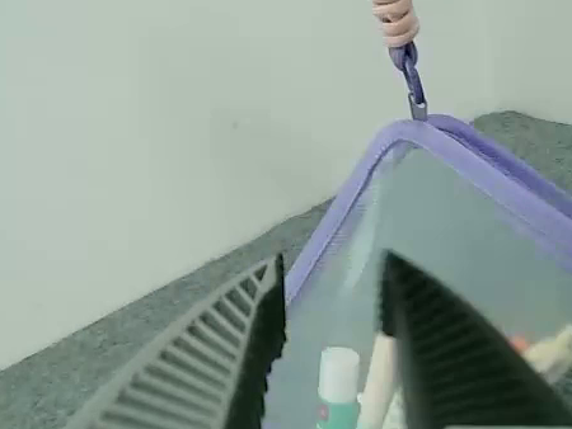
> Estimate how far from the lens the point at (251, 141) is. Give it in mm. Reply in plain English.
Relative to the camera, the point at (251, 141) sits at a depth of 623mm.
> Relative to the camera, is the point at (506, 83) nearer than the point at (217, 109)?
No.
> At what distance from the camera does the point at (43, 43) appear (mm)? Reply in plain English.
Relative to the camera, the point at (43, 43) sits at a depth of 490mm.
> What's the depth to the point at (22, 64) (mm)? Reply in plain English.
The camera sees the point at (22, 64) at a depth of 486mm.
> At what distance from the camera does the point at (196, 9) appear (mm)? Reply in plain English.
The distance from the camera to the point at (196, 9) is 553mm.
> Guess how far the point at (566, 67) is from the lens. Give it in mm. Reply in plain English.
From the viewpoint of this photo, the point at (566, 67) is 726mm away.
